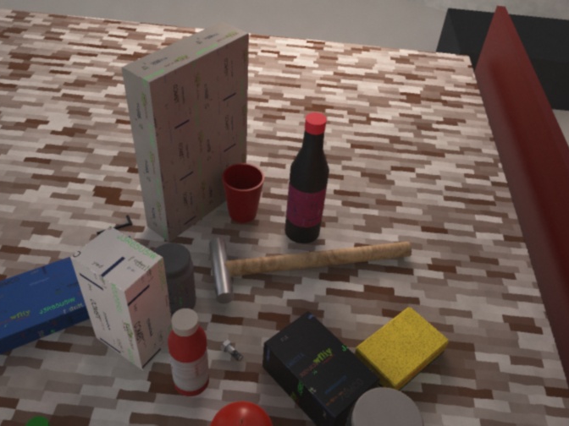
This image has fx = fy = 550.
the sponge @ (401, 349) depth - 75.3 centimeters
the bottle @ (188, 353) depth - 64.8 centimeters
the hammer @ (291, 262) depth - 86.1 centimeters
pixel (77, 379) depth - 72.5 centimeters
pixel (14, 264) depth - 85.3 centimeters
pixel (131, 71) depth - 70.8 centimeters
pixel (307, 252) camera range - 87.7 centimeters
